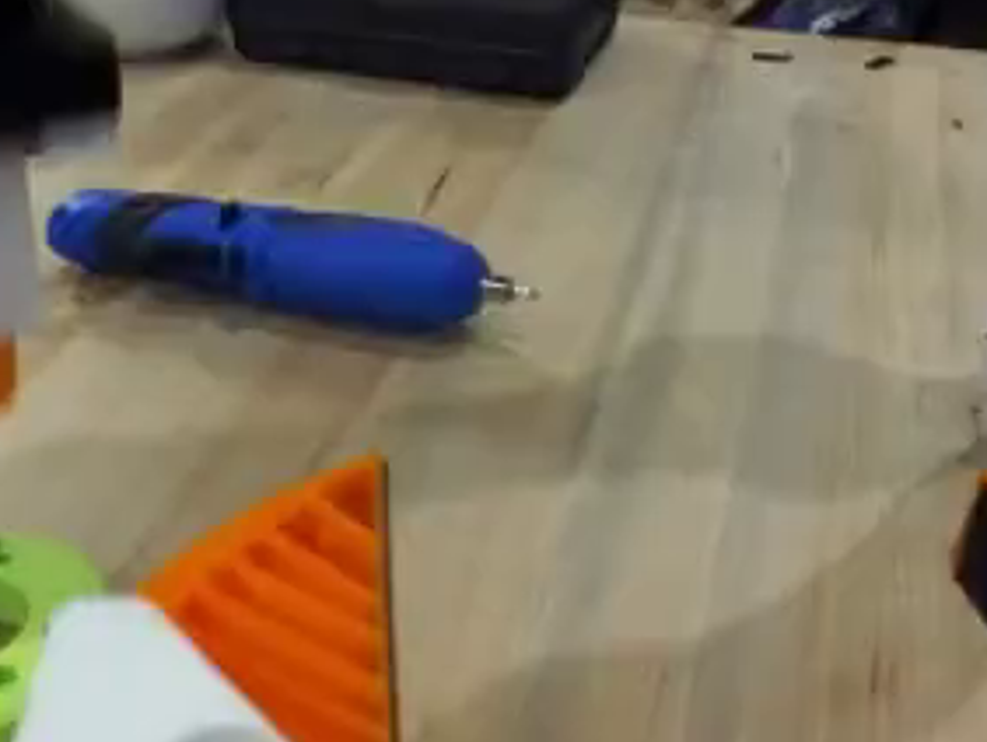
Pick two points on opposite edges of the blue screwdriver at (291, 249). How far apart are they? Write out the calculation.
Actual size ≈ 4.3 cm
Edge pixels: (283, 309), (297, 212)
Apparent size = sqrt((297 - 283)^2 + (309 - 212)^2) = 98 px
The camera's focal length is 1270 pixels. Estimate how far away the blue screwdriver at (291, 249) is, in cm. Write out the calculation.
Depth = focal length * actual size / apparent size = 1270 * 4.3 / 98 = 55.7 cm
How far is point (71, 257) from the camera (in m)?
0.596
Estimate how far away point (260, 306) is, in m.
0.580
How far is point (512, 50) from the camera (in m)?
0.772
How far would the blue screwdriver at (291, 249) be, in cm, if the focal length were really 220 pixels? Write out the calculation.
Depth = focal length * actual size / apparent size = 220 * 4.3 / 98 = 9.7 cm
